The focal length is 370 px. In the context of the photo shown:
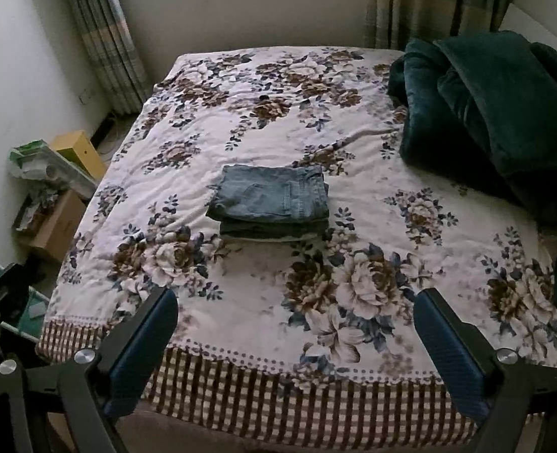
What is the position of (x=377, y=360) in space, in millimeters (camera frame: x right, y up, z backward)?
(238, -331, -693)

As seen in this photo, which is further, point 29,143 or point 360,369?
point 29,143

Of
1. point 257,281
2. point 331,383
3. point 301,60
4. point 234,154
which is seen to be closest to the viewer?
point 331,383

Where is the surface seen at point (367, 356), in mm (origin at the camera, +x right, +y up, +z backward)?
(213, -321, -702)

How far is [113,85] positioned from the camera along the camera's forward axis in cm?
183.8

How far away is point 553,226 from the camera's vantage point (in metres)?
0.849

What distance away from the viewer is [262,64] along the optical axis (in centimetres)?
146.7

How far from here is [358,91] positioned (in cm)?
127.9

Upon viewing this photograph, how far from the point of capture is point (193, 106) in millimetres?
1322

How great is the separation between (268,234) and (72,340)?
0.718 m

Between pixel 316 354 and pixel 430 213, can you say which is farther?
pixel 430 213

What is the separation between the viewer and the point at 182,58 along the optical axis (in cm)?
162.7

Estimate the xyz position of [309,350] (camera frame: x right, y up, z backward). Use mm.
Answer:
(72, -305, -725)

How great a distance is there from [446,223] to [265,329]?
635mm

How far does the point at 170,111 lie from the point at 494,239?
1.417 metres

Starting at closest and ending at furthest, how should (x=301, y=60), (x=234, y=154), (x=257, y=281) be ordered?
(x=257, y=281) < (x=234, y=154) < (x=301, y=60)

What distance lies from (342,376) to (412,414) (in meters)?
0.209

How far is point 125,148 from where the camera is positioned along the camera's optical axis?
123.7 cm

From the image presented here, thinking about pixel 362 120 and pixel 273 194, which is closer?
pixel 273 194

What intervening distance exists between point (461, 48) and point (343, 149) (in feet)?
2.263

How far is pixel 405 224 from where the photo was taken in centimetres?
90.0

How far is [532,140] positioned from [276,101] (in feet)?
3.348

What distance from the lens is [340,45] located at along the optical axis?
173.4cm
